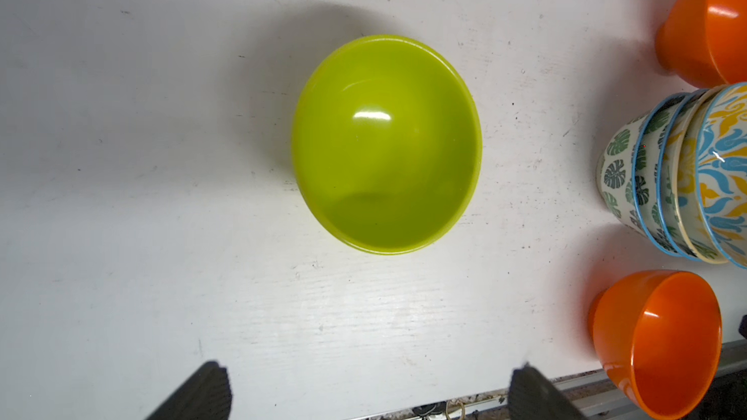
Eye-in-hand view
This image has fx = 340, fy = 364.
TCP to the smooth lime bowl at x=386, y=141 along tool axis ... 15.7 centimeters
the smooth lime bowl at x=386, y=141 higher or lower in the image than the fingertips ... higher
